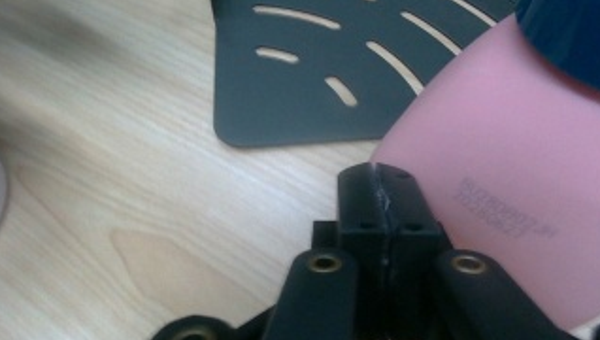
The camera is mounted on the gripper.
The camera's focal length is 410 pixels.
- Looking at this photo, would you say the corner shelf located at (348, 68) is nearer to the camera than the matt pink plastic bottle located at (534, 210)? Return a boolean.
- false
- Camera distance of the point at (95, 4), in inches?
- roughly 10.5 in
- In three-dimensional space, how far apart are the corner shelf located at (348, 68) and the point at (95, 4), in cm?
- roughly 16.4 cm
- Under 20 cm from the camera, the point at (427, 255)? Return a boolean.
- true
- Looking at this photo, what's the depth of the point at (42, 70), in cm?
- roughly 23.0 cm
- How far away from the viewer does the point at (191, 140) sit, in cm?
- roughly 20.2 cm
